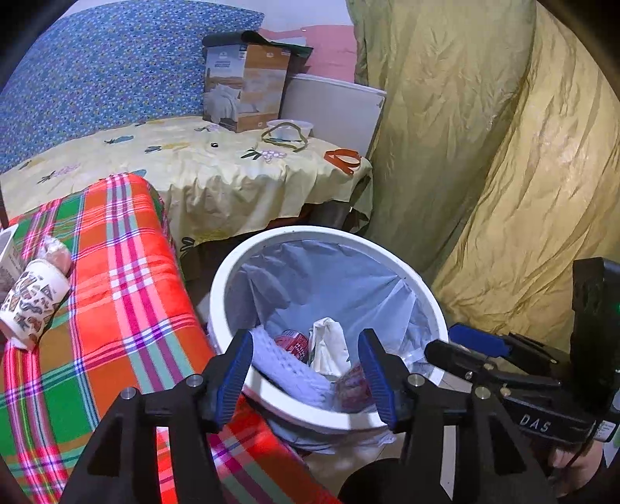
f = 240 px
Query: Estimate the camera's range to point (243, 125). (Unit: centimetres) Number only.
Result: 102.1
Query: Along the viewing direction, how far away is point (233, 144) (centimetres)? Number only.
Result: 78.7
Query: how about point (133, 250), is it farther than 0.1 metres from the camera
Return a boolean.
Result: true
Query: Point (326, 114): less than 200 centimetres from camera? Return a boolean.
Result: true
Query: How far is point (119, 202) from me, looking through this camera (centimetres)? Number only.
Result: 25.3
